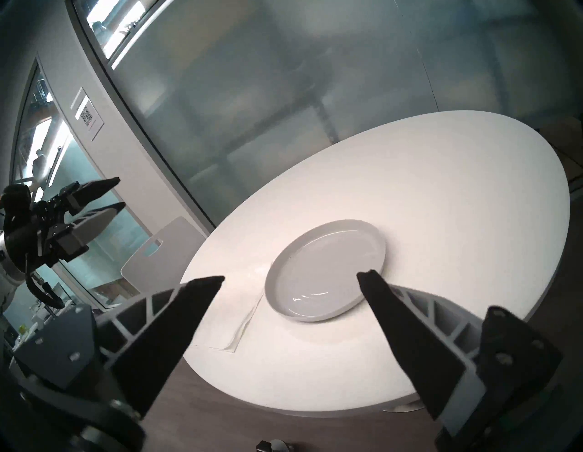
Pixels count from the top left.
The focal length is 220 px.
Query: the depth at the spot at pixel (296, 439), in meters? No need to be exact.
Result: It's 0.71 m away.
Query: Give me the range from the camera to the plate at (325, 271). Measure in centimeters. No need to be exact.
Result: I'd say 32 cm.
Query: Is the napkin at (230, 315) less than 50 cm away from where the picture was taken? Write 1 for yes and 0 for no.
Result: 1
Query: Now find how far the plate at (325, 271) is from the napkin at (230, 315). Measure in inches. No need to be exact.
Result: Best guess: 7 in.
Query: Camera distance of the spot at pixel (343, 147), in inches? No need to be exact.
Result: 32 in from the camera.
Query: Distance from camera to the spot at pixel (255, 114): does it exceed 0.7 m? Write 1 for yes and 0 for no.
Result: 1
